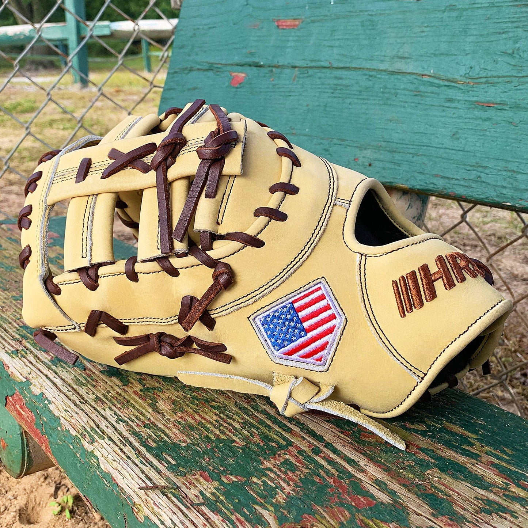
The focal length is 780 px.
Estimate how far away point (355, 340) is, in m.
0.476
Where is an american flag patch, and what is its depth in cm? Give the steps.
Position in the image: (301, 327)
Edges: (266, 349), (338, 306)
Apparent size = √((338 - 266)² + (349 - 306)²) = 84 px
Actual size ≈ 5.1 cm
Distance = focal length · actual size / apparent size = 780 · 5.1 / 84 = 47.4 cm
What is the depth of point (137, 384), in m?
0.534
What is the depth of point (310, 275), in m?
0.478
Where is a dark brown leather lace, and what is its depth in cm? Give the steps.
Position in the image: (169, 347)
Edges: (116, 342), (226, 349)
Apparent size = √((226 - 116)² + (349 - 342)²) = 110 px
Actual size ≈ 7.1 cm
Distance = focal length · actual size / apparent size = 780 · 7.1 / 110 = 50.3 cm
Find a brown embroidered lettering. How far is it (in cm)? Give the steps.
Position in the image: (428, 280)
Edges: (395, 297), (479, 263)
Apparent size = √((479 - 395)² + (297 - 263)²) = 91 px
Actual size ≈ 5.4 cm
Distance = focal length · actual size / apparent size = 780 · 5.4 / 91 = 46.3 cm
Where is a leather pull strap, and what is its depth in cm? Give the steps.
Position in the image: (53, 346)
Edges: (35, 331), (75, 362)
Apparent size = √((75 - 35)² + (362 - 331)²) = 51 px
Actual size ≈ 3.5 cm
Distance = focal length · actual size / apparent size = 780 · 3.5 / 51 = 53.5 cm
